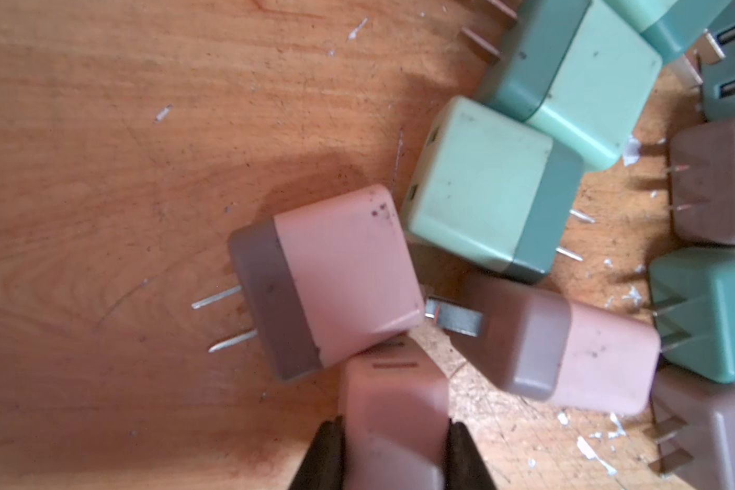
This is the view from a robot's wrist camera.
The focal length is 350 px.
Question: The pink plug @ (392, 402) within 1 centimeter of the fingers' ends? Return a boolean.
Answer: false

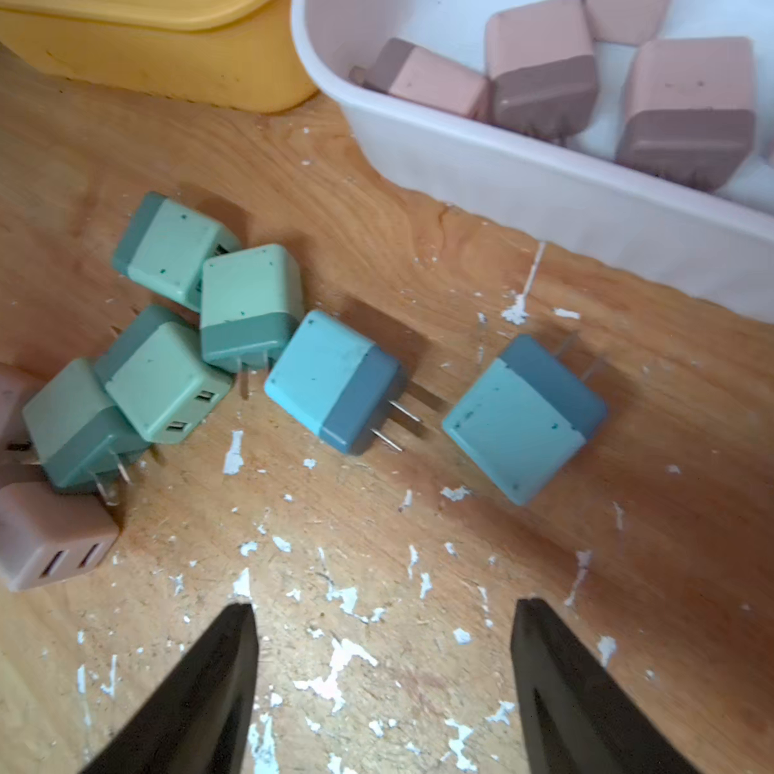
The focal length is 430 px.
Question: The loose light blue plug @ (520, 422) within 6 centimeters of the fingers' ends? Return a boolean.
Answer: false

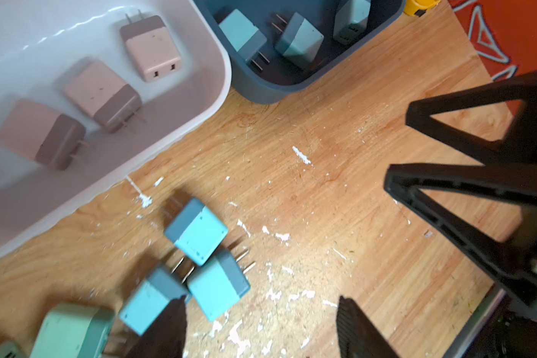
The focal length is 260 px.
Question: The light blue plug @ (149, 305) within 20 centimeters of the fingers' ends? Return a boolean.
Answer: true

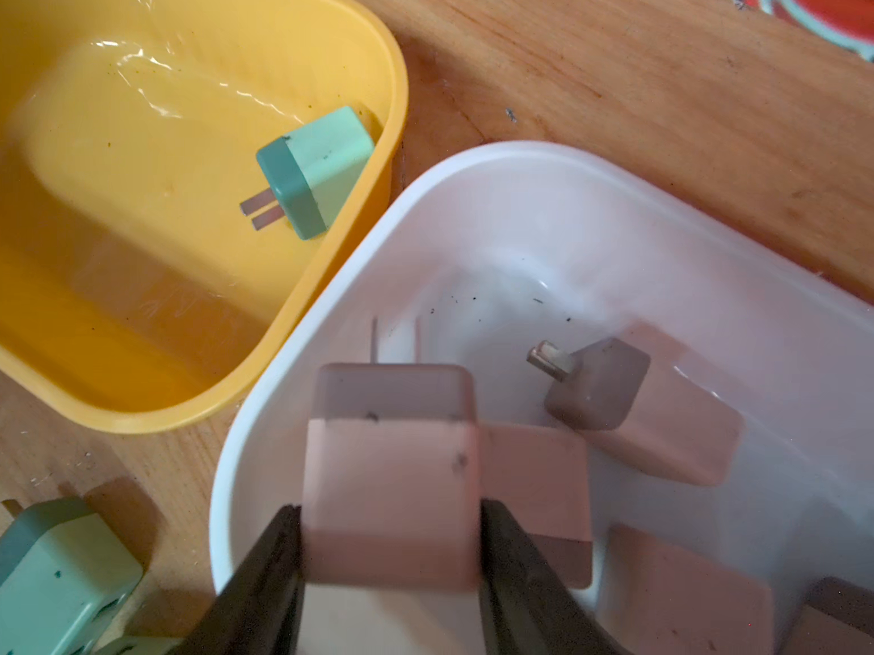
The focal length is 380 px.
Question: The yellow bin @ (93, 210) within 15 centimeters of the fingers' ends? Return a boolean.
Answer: false

